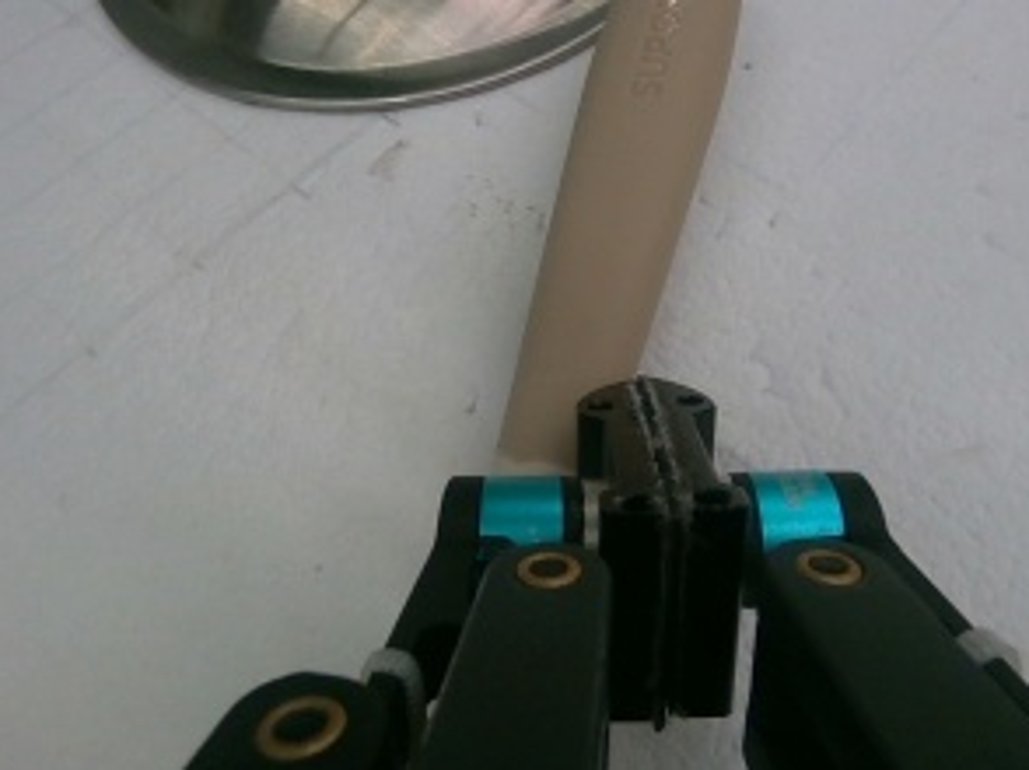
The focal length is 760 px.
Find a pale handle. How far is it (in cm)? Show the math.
Pixel: (659, 61)
Opposite edges: (555, 219), (674, 249)
Apparent size = √((674 - 555)² + (249 - 219)²) = 123 px
Physical size ≈ 1.9 cm
Depth = focal length × physical size / apparent size = 760 × 1.9 / 123 = 11.7 cm
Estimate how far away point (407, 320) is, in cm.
13.2
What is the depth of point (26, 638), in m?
0.111
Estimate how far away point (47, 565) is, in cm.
11.5
